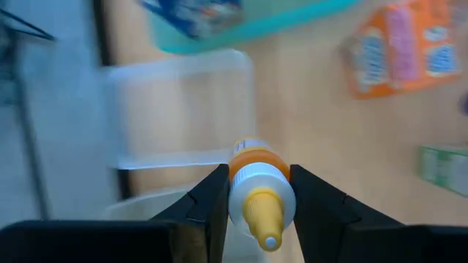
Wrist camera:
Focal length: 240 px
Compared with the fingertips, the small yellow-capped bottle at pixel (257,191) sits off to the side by 2 millimetres left.
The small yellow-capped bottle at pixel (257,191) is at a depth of 90 millimetres.
